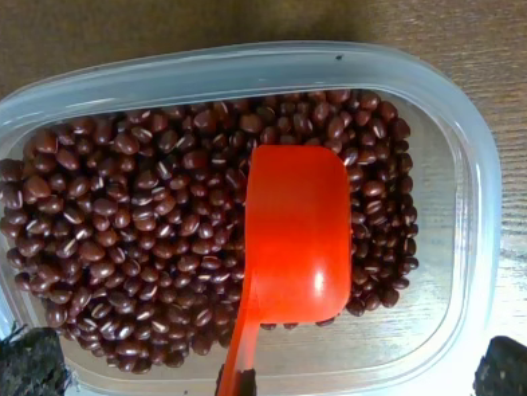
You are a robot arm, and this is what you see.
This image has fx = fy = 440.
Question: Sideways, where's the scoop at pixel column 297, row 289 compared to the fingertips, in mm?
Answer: Around 6 millimetres to the right.

